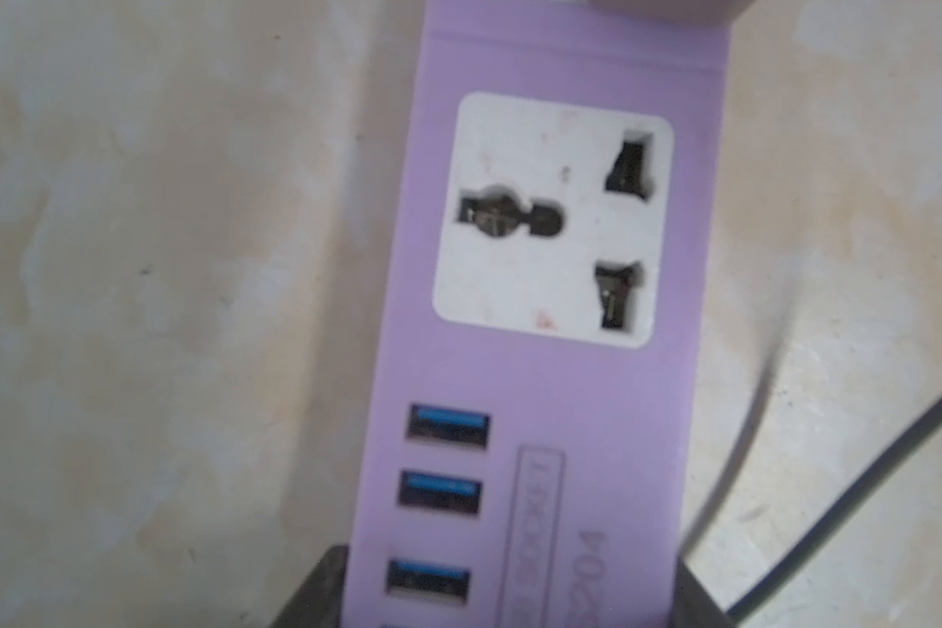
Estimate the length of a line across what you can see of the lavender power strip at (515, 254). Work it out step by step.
True span ≈ 4.3 cm
Endpoints: (392, 241), (704, 274)
Span in pixels = √((704 - 392)² + (274 - 241)²) = 314 px
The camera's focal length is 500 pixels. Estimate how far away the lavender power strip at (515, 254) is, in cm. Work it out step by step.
Depth = focal length · true span / span in pixels = 500 · 4.3 / 314 = 6.8 cm
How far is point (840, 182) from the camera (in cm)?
10.0
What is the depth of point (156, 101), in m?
0.101
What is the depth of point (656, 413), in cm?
6.8
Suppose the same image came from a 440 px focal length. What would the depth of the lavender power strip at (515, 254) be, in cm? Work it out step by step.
Depth = focal length · true span / span in pixels = 440 · 4.3 / 314 = 6.0 cm
